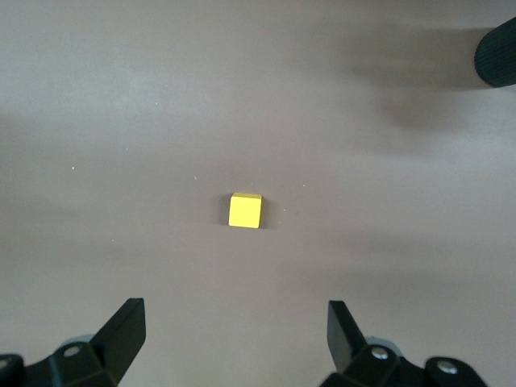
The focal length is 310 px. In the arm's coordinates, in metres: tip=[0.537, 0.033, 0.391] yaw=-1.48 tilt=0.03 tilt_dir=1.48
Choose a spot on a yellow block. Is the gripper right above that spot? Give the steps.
Yellow block: at (245, 210)
Spot straight below the gripper: (258, 208)
Offset right in the picture ≈ -0.021 m
Offset up in the picture ≈ -0.004 m
Picture right, in the arm's axes = (cos(yaw), sin(yaw)) = (cos(-1.48), sin(-1.48)) = (0.091, -0.996)
Picture up, in the arm's axes = (-sin(yaw), cos(yaw)) = (0.996, 0.091)
Move = offset right × picture right + offset up × picture up = -0.021 × (0.091, -0.996) + (-0.004) × (0.996, 0.091) = (-0.006, 0.021) m
Goal = tip + move = (0.537, 0.033) + (-0.006, 0.021) = (0.531, 0.054) m
Length of the move = √((-0.006)² + 0.021²) = 0.022 m
Lined up (within 0.02 m)? 0.022 ≥ 0.02, so no
